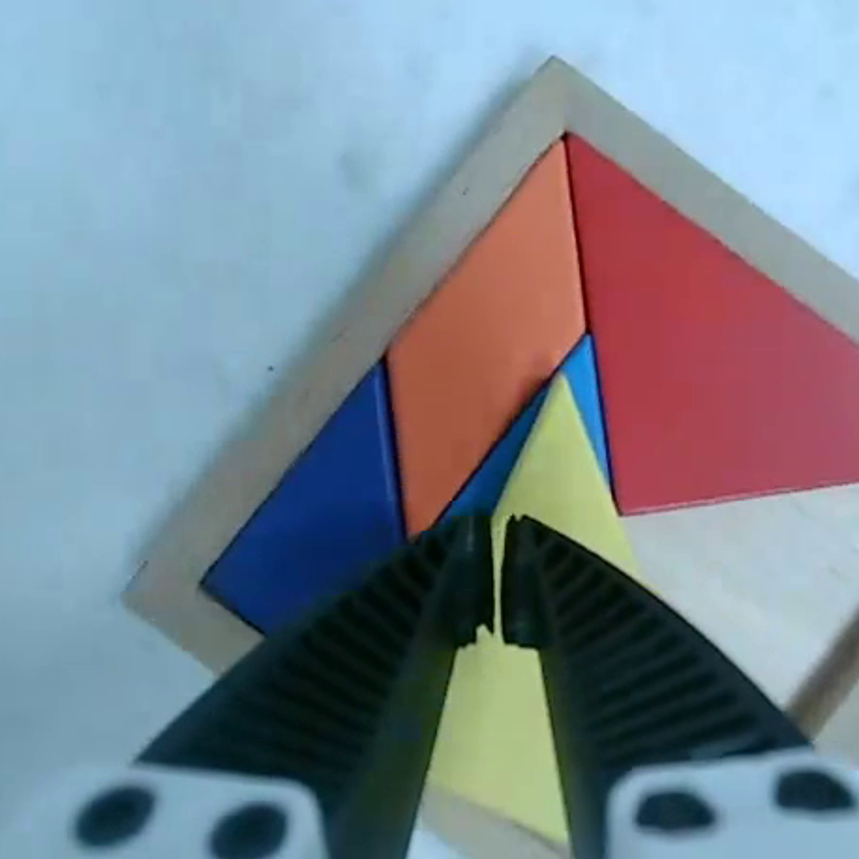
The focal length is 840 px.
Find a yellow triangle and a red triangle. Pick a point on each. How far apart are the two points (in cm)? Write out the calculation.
Yellow triangle: pixel (494, 758), depth: about 14.4 cm
Red triangle: pixel (739, 396), depth: about 14.9 cm
Gap in the image plane: about 7.5 cm
Depth gap = 14.9 - 14.4 = 0.5 cm
Straight-line distance = sqrt(gap in the image plane^2 + depth gap^2) = sqrt(7.5^2 + 0.5^2) = 7.5 cm
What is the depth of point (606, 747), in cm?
8.3
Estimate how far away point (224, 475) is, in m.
0.147
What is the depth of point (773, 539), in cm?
15.6
